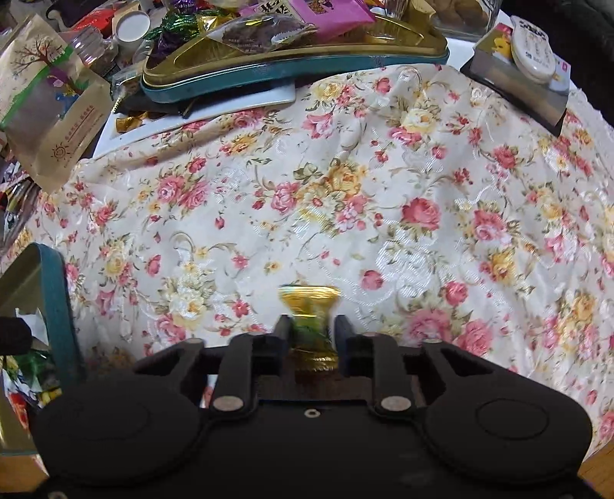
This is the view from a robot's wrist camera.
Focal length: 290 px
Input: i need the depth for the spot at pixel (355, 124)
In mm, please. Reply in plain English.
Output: Depth: 204 millimeters.
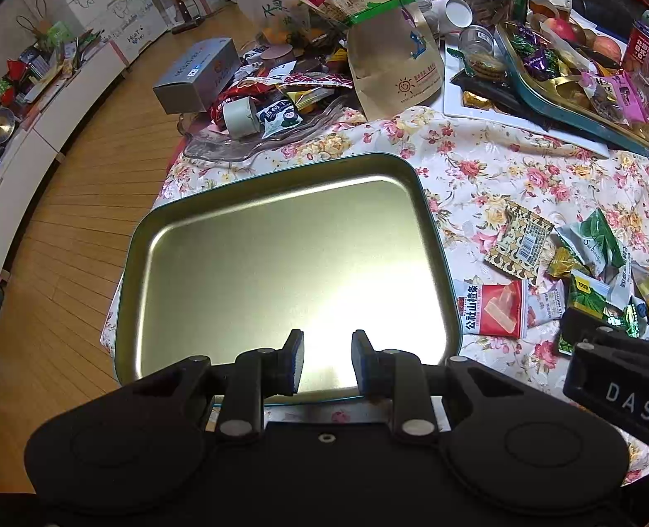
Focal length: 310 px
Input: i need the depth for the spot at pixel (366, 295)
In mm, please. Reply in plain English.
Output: Depth: 257 millimeters.
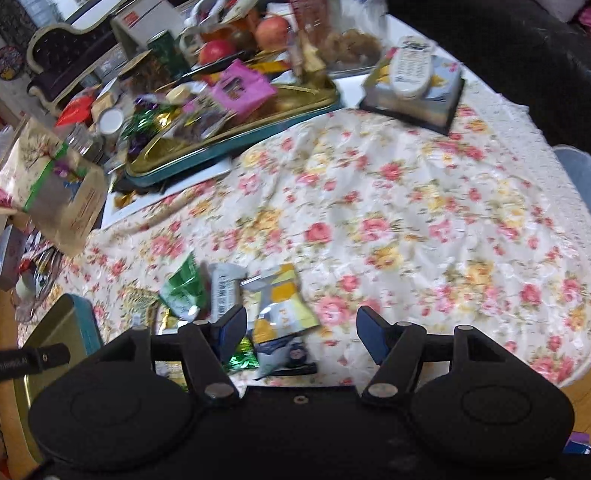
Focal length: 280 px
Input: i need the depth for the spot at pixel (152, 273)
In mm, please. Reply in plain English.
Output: Depth: 308 millimeters.
